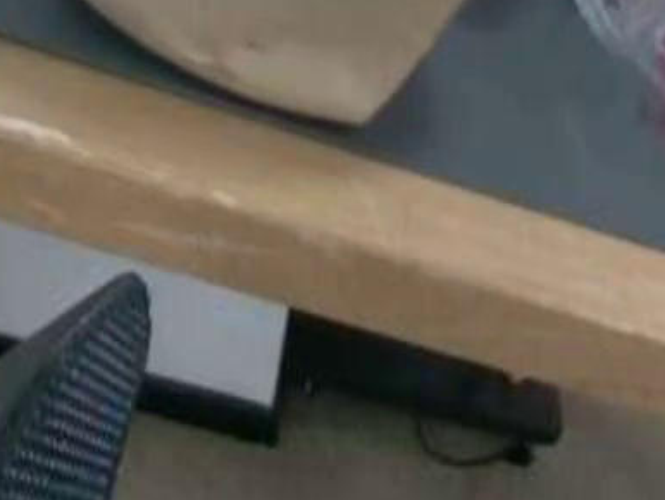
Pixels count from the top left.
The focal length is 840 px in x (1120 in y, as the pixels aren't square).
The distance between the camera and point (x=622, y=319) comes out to 21.6 centimeters.
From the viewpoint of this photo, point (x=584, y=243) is 23.6 centimeters away.
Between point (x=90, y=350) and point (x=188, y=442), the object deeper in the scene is point (x=188, y=442).
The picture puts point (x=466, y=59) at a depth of 29.5 centimeters.
